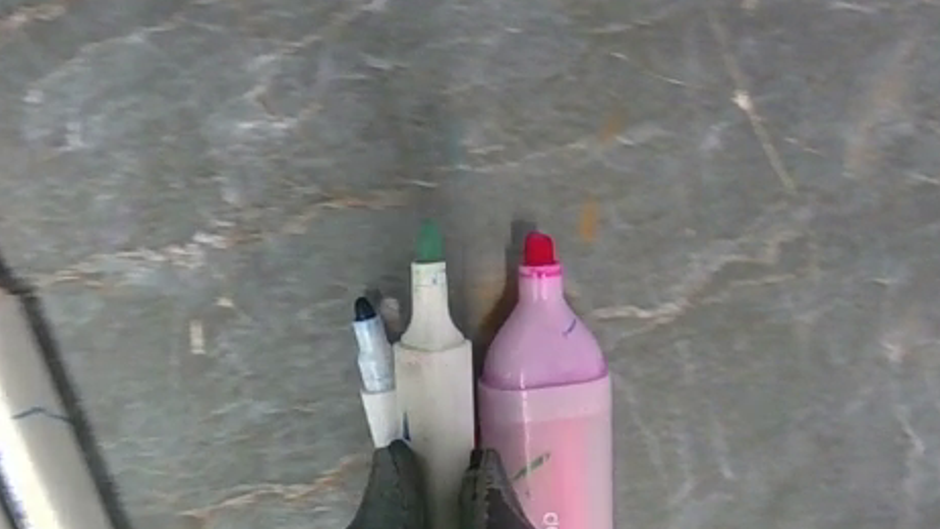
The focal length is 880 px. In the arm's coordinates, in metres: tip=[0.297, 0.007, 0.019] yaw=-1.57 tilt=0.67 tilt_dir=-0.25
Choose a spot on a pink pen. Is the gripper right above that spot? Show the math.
Pink pen: pixel (542, 383)
Spot straight below the gripper: (435, 442)
Error right in the picture ≈ 0.016 m
Error up in the picture ≈ 0.014 m
Picture right, in the arm's axes = (cos(yaw), sin(yaw)) = (cos(-1.57), sin(-1.57)) = (0.001, -1.000)
Picture up, in the arm's axes = (-sin(yaw), cos(yaw)) = (1.000, 0.001)
Move = error right × picture right + error up × picture up = 0.016 × (0.001, -1.000) + 0.014 × (1.000, 0.001) = (0.014, -0.016) m
Target = tip + move = (0.297, 0.007) + (0.014, -0.016) = (0.311, -0.009) m
Distance to move = √(0.014² + (-0.016)²) = 0.021 m
Lined up (within 0.02 m)? 0.021 ≥ 0.02, so no
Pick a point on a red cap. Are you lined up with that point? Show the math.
Red cap: pixel (536, 251)
Spot straight below the gripper: (435, 442)
Error right in the picture ≈ 0.016 m
Error up in the picture ≈ 0.036 m
Picture right, in the arm's axes = (cos(yaw), sin(yaw)) = (cos(-1.57), sin(-1.57)) = (0.001, -1.000)
Picture up, in the arm's axes = (-sin(yaw), cos(yaw)) = (1.000, 0.001)
Move = error right × picture right + error up × picture up = 0.016 × (0.001, -1.000) + 0.036 × (1.000, 0.001) = (0.036, -0.016) m
Target = tip + move = (0.297, 0.007) + (0.036, -0.016) = (0.333, -0.009) m
Distance to move = √(0.036² + (-0.016)²) = 0.039 m
Lined up (within 0.02 m)? 0.039 ≥ 0.02, so no
